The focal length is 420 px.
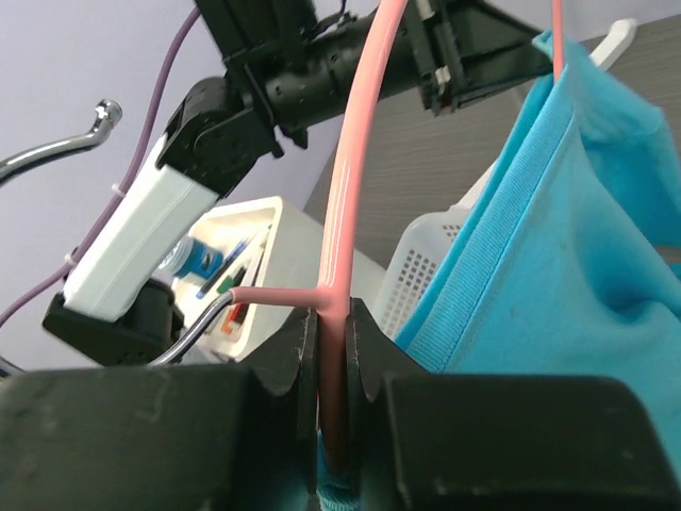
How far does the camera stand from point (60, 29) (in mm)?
714

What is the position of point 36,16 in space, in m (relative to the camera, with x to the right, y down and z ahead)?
(-0.514, -0.401, 0.695)

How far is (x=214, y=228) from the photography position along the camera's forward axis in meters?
0.67

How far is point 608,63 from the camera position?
1.970 ft

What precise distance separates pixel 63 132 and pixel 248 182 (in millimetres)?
364

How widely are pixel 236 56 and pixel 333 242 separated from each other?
213 mm

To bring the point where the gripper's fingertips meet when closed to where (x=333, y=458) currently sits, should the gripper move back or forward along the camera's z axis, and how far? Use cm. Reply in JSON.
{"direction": "back", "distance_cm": 4.3}

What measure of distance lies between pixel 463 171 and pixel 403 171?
0.14 metres

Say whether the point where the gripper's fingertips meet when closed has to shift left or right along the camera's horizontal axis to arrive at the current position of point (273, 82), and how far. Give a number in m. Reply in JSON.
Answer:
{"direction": "left", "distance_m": 0.045}

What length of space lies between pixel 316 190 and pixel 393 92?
74.0 cm

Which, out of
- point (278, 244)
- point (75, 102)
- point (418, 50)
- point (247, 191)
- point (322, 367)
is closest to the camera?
point (322, 367)

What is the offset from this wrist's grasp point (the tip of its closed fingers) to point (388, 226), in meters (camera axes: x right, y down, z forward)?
(0.090, -0.072, 0.630)

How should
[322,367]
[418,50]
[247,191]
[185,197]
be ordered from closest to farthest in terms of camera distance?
[322,367] → [418,50] → [185,197] → [247,191]

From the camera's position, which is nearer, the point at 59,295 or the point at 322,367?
the point at 322,367

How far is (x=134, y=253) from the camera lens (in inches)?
13.65

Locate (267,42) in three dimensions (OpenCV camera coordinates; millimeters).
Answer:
(-49, -141, 274)

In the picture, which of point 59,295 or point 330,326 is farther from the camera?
point 59,295

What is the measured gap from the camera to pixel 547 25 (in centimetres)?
67.5

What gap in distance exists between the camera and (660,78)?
0.54m

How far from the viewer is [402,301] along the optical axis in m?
0.57

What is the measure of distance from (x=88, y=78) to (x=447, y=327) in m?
0.86

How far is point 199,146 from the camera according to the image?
292mm

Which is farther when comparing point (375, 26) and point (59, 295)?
point (59, 295)

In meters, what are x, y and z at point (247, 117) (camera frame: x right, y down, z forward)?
(-0.065, -0.095, 0.287)

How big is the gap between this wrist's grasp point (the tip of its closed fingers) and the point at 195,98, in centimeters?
22.8

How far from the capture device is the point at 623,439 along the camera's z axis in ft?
0.10

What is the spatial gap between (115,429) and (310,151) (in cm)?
106.3
